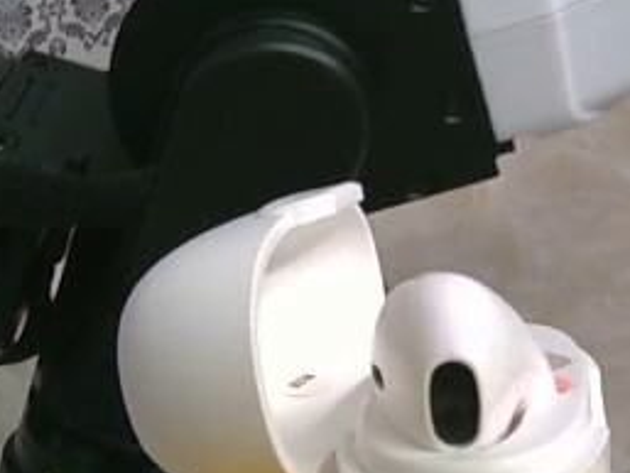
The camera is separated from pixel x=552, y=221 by 60.5 centimetres.
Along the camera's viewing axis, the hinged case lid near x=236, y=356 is 7.1 centimetres out.
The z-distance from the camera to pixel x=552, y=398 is 7.5 centimetres.
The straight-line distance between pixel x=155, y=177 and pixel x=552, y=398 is 11.2 centimetres.
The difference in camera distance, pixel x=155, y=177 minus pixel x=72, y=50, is -55.6 centimetres.
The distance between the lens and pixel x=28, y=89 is 21.6 centimetres.
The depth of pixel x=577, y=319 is 51.7 centimetres.
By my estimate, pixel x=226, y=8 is 16.6 centimetres from the camera.
